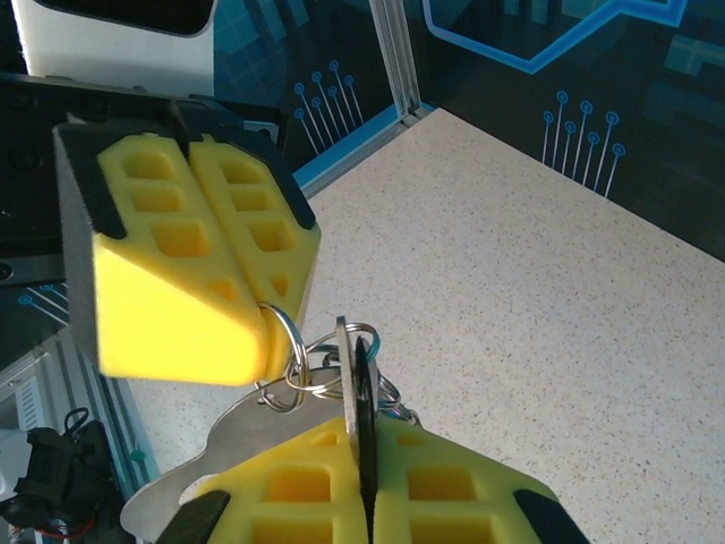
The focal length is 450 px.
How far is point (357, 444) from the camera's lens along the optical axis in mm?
72

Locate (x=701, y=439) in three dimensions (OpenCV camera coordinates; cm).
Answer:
(33.6, 16.2, 43.6)

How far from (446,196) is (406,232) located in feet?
0.297

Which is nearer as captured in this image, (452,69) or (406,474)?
(406,474)

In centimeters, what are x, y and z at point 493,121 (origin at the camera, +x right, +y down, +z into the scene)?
(21.2, -25.4, 72.6)

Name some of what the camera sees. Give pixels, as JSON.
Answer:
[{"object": "keys", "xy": [363, 391]}]

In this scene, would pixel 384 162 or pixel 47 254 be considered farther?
pixel 384 162

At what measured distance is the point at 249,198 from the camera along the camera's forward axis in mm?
113

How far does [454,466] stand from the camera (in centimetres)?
7.0

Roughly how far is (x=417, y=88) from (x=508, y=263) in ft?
1.418

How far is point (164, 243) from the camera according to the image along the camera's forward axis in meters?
0.093

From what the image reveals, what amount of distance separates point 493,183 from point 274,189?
62.8 centimetres

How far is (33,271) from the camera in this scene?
0.442 feet

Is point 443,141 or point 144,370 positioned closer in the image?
point 144,370

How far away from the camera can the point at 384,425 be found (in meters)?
0.085

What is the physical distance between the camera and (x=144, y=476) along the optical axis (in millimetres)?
574

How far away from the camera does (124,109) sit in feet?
0.395

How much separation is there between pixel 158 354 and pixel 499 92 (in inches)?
27.36
